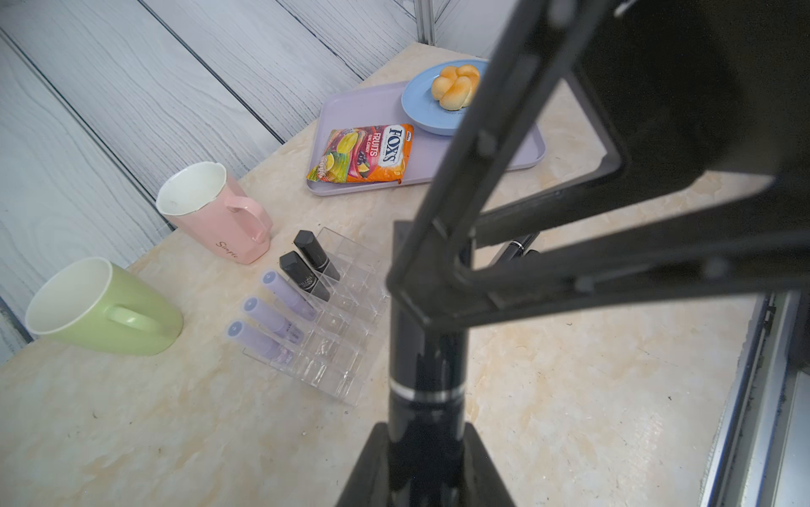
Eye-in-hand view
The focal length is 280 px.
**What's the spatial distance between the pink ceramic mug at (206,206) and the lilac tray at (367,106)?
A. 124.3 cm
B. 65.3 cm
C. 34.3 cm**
C

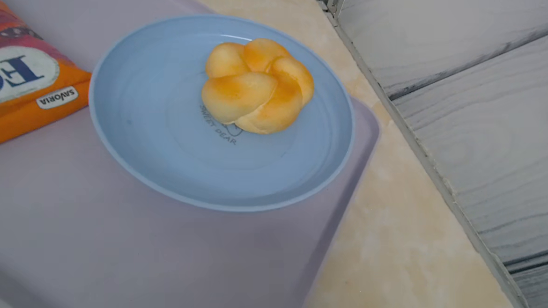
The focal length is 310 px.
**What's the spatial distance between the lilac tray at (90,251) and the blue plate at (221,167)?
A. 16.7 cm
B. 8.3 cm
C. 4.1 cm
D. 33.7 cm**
B

